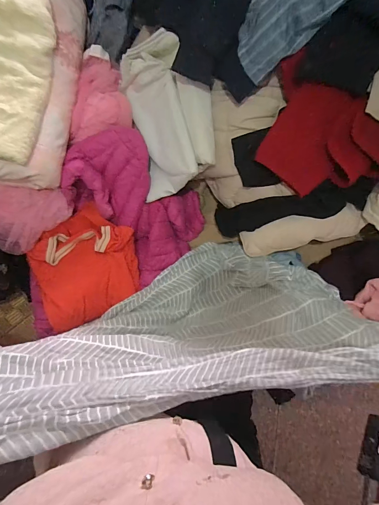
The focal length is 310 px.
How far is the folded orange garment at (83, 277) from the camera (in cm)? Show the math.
Opposite edges: (38, 295), (133, 231)
Real size ≈ 27.3 cm
Apparent size = √((133 - 38)² + (295 - 231)²) = 115 px
Depth = focal length × real size / apparent size = 310 × 27.3 / 115 = 73.6 cm
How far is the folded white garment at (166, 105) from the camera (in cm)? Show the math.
Opposite edges: (143, 28), (180, 189)
Real size ≈ 36.4 cm
Apparent size = √((180 - 143)² + (189 - 28)²) = 165 px
Depth = focal length × real size / apparent size = 310 × 36.4 / 165 = 68.4 cm
